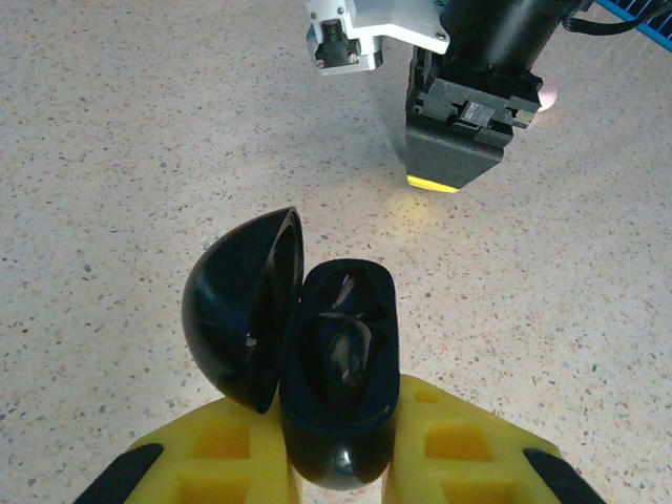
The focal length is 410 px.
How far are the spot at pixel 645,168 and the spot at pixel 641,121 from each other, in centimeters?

7.9

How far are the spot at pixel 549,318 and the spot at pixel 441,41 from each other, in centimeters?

18.1

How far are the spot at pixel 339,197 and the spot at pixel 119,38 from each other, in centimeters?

23.4

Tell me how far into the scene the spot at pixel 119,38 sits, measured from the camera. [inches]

13.1

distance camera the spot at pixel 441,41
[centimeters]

20.5

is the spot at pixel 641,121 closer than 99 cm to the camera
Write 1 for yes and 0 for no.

1

